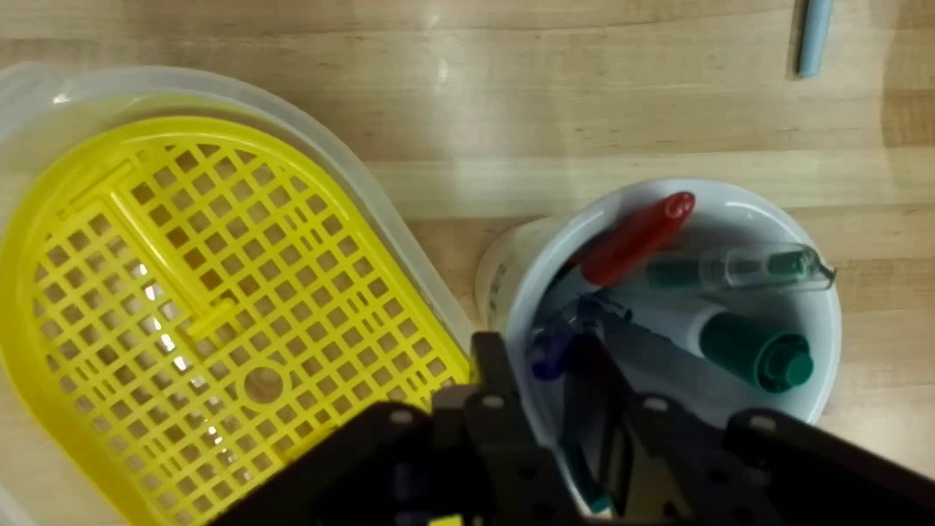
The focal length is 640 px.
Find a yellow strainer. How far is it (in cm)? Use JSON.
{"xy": [212, 314], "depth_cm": 26.5}
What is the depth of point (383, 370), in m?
0.284
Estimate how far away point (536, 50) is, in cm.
27.7
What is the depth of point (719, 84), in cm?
28.6
